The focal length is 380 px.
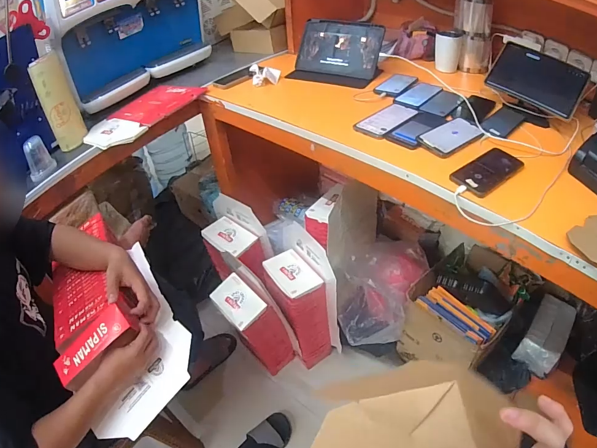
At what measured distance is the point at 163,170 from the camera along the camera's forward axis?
2.410 metres

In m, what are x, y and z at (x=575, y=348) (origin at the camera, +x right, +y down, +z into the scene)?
(0.953, 0.413, 0.997)

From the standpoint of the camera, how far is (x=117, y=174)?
175.7 cm

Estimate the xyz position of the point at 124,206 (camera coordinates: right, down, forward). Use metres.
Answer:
(-0.893, -0.110, 1.794)

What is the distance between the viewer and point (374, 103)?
3.042ft

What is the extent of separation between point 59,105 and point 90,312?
2.373 feet

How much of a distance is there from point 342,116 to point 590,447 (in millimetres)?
1228

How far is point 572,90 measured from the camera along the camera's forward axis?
2.397 feet

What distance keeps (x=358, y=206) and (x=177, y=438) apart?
93.6cm

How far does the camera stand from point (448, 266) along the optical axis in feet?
3.642

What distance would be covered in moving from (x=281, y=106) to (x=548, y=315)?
1.056 m

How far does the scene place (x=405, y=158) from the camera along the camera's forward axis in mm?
730

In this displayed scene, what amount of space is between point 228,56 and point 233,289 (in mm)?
1027

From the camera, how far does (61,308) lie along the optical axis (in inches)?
27.08

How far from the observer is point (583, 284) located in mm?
506

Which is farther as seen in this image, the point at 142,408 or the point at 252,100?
the point at 252,100

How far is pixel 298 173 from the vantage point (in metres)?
1.605

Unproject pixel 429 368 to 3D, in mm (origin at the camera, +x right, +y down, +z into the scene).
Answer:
(364, 406, 967)

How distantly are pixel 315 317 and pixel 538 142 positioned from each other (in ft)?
2.758

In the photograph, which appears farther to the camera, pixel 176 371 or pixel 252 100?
pixel 252 100
